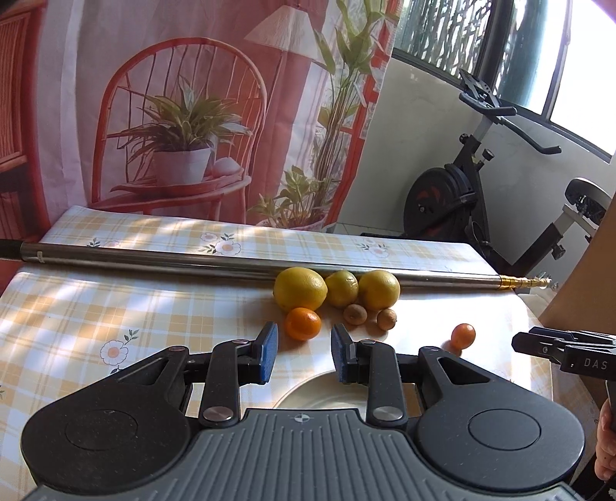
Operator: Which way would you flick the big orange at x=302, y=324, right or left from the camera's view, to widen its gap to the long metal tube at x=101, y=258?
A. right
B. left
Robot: A
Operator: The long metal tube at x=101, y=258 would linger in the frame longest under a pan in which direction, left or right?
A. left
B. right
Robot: A
